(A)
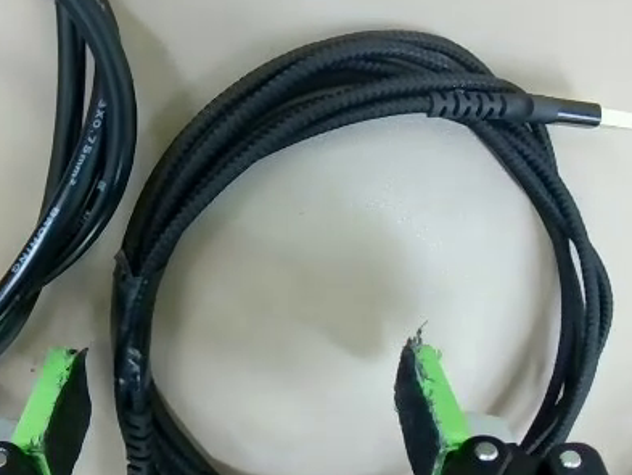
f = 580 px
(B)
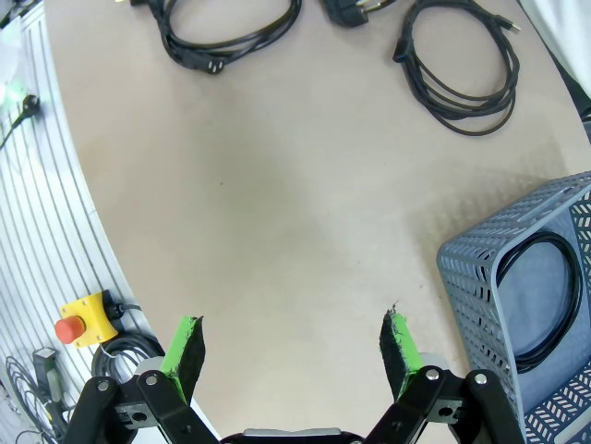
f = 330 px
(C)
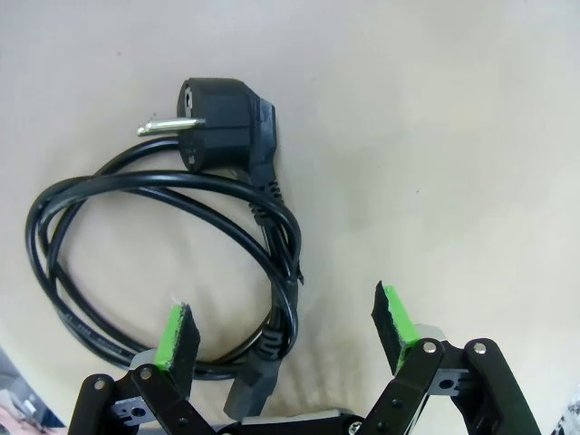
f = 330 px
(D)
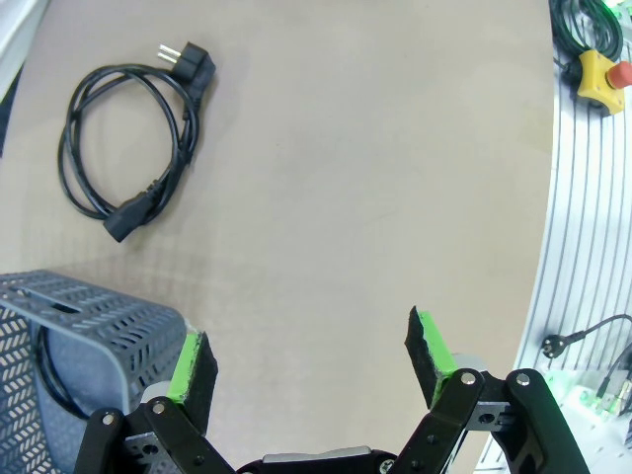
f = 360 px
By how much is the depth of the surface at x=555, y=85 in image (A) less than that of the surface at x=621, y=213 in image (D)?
0.263 m

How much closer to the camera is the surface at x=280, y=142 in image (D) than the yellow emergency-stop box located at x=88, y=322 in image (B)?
0.132 m

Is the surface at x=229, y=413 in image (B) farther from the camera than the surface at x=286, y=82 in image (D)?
Yes

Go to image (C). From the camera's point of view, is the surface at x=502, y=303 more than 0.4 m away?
No

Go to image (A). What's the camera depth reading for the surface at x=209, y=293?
0.158 m

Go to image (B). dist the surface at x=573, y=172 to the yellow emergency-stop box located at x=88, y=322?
0.709 m

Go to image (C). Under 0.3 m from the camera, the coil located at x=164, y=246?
Yes

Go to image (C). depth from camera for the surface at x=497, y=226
0.175 m

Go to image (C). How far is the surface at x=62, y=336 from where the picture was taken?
0.186 m

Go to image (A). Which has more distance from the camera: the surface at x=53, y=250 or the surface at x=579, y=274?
The surface at x=579, y=274

